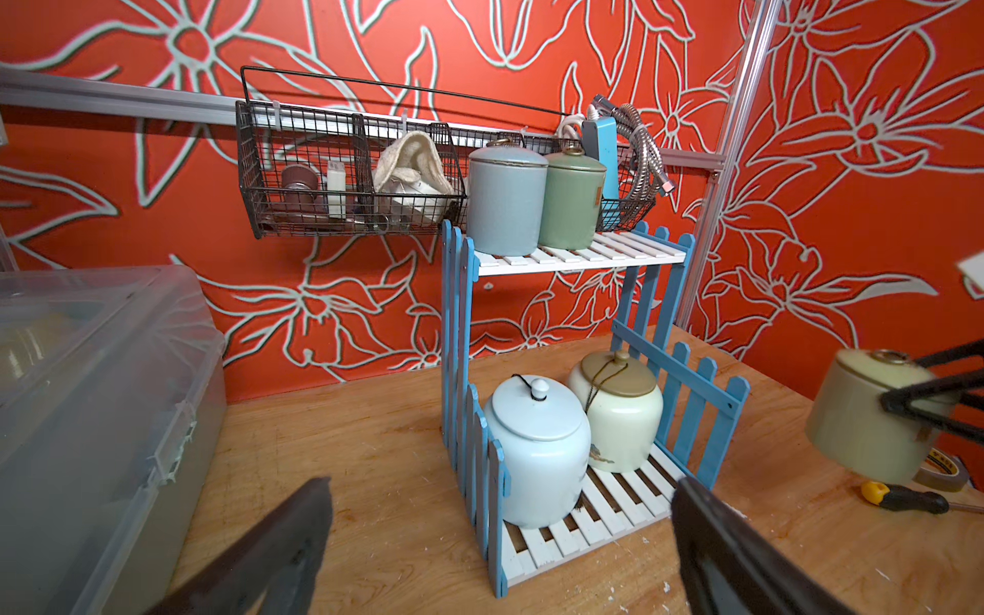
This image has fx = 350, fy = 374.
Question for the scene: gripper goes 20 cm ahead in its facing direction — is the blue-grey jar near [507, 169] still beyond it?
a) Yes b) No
a
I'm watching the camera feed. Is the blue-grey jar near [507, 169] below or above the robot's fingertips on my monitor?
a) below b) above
b
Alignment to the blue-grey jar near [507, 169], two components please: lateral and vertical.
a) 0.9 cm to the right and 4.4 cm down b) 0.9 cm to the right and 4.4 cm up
b
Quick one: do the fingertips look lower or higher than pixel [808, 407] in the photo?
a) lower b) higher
a
